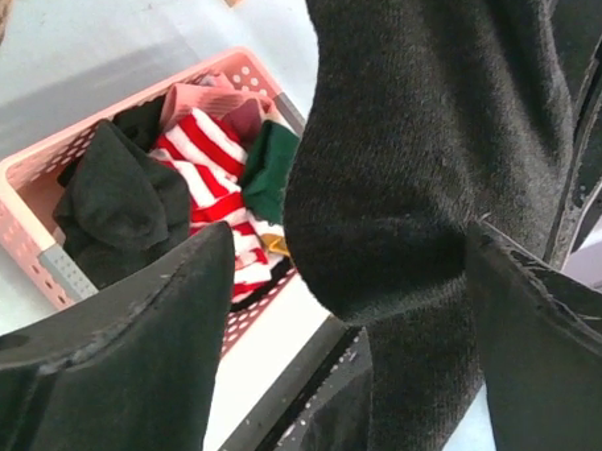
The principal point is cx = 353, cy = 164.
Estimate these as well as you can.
1. Find the black sock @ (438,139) in the camera frame (x right, y down, z forward) and report its coordinates in millimetres.
[21, -6, 141]
